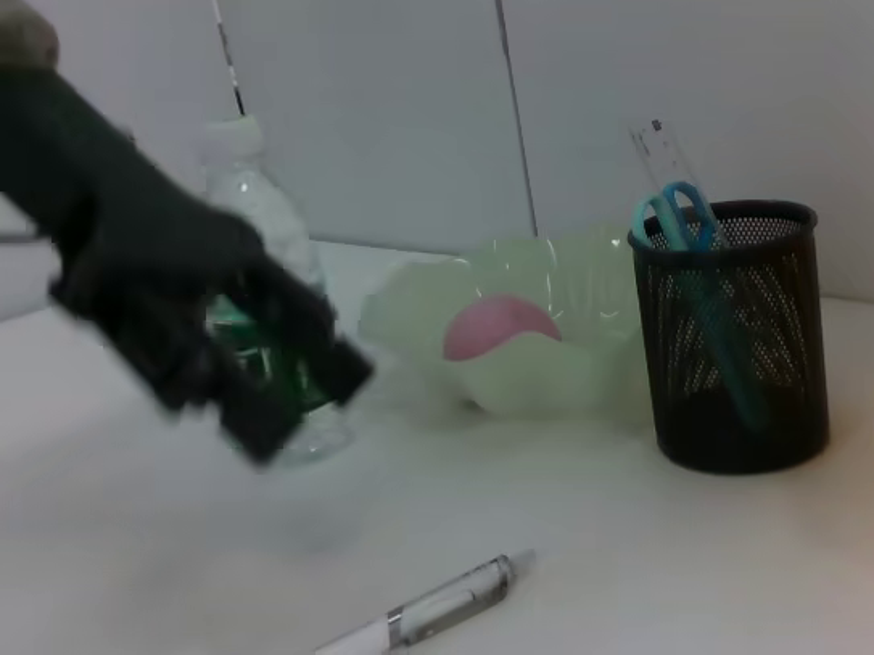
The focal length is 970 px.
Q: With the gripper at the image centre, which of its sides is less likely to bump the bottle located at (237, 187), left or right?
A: right
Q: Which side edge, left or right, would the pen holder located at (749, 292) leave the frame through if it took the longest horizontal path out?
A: left
